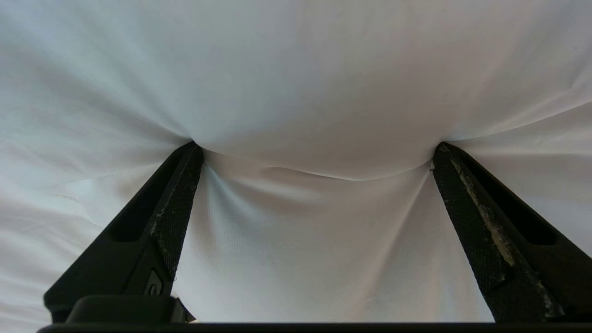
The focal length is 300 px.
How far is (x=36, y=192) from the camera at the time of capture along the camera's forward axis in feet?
0.649

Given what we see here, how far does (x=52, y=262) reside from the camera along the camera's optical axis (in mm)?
231

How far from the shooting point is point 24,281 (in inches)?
9.24

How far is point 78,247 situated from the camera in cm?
22.8

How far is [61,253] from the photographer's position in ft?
0.748

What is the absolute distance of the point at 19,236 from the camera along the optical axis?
8.45 inches

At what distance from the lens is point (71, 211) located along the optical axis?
21.2 cm

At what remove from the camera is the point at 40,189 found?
19.6 cm

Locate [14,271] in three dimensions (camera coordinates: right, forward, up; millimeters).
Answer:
(-217, 228, -80)

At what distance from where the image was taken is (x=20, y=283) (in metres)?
0.235
